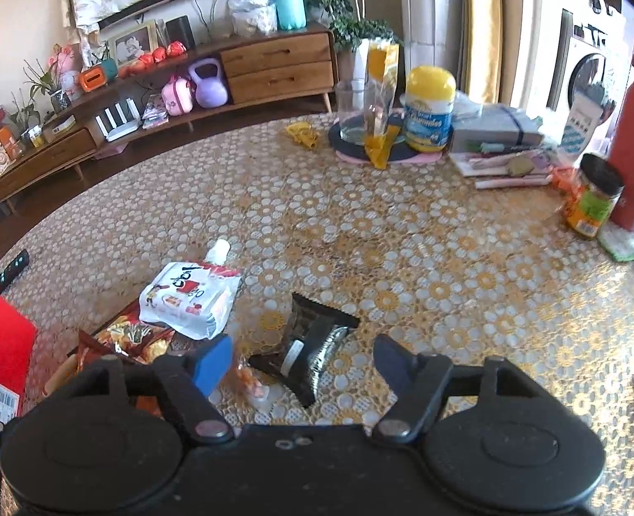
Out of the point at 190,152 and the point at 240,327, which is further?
the point at 190,152

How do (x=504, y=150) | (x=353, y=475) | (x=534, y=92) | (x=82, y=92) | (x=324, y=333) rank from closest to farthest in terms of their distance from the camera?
(x=353, y=475)
(x=324, y=333)
(x=504, y=150)
(x=534, y=92)
(x=82, y=92)

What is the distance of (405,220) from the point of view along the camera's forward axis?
30.1 cm

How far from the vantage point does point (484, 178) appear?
33.4cm

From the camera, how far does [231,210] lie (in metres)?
0.339

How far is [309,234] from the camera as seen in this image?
30.2cm

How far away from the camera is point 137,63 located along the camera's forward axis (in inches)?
43.63

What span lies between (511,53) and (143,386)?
159.1 centimetres

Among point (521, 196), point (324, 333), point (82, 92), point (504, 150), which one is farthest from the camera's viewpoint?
point (82, 92)

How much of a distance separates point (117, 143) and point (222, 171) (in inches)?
58.47

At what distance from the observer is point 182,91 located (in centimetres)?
125.3

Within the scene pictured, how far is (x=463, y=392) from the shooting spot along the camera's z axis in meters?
0.076

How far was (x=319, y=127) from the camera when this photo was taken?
0.444 metres

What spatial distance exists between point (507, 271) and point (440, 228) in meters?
0.080

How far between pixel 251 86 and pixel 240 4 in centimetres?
43.4

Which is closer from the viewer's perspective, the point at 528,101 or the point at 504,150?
the point at 504,150

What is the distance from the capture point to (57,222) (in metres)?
0.393

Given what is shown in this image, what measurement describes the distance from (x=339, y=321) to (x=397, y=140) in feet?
0.928

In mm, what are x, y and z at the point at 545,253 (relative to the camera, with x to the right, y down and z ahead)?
(237, -7, 257)

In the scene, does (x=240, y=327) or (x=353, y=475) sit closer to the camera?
(x=353, y=475)

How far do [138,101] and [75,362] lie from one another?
171.7 cm

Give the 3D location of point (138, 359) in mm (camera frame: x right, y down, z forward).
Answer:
(-124, 70, 181)

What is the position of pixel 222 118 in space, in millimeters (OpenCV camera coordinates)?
(-528, -795, 1577)
